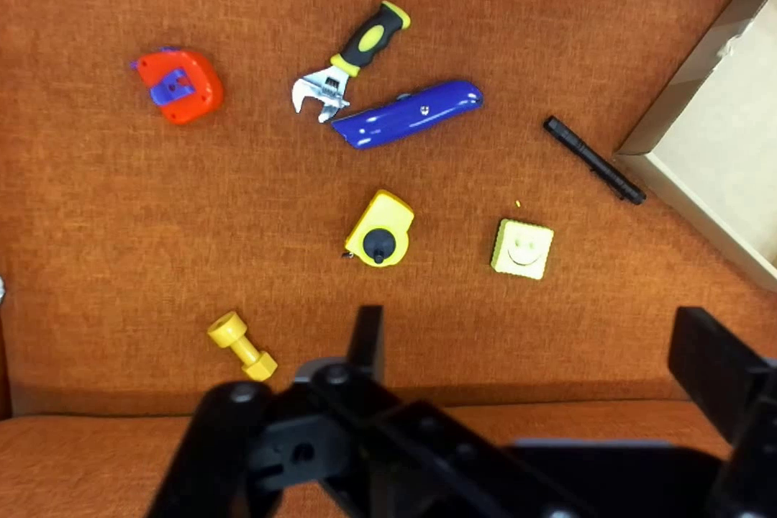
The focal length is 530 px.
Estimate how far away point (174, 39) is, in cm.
44.0
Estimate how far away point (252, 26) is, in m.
0.450
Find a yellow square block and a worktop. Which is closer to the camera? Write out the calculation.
Yellow square block: at (522, 249), depth ≈ 51.2 cm
Worktop: at (116, 237), depth ≈ 46.0 cm
Compare the depths: 46.0 < 51.2
Closer to the camera: worktop
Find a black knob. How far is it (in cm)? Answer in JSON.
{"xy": [379, 244], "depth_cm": 47.2}
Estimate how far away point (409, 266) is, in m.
0.515
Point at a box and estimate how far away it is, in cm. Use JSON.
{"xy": [770, 129], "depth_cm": 55.2}
